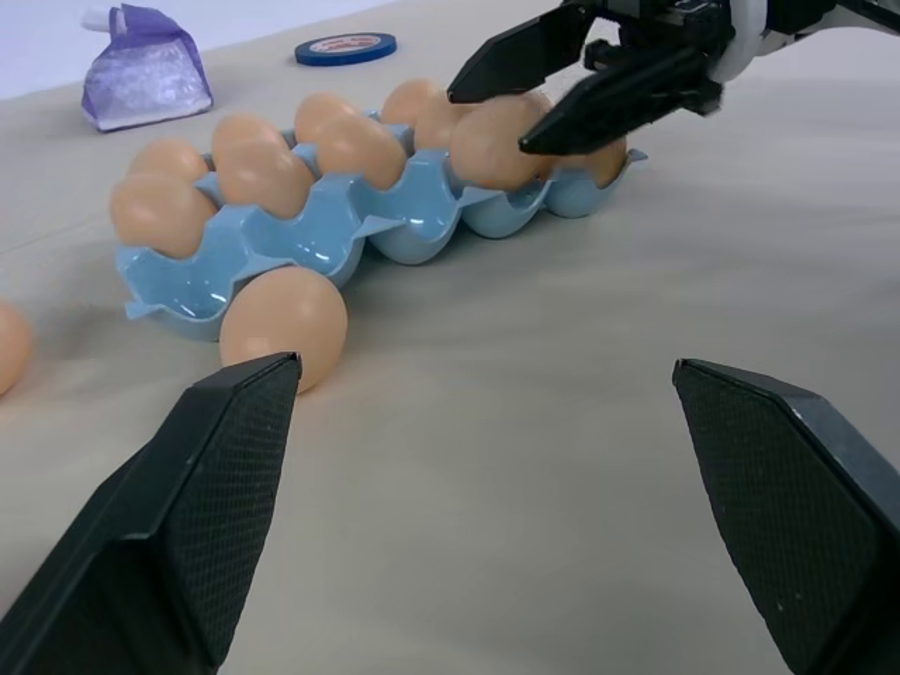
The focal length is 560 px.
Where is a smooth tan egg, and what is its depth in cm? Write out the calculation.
Location: (288, 310)
Edges: (232, 304), (343, 344)
Apparent size = sqrt((343 - 232)^2 + (344 - 304)^2) = 118 px
Physical size ≈ 3.9 cm
Distance = focal length * physical size / apparent size = 560 * 3.9 / 118 = 18.5 cm
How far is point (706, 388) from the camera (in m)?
0.093
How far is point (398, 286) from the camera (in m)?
0.256
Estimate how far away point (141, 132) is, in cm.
45.8
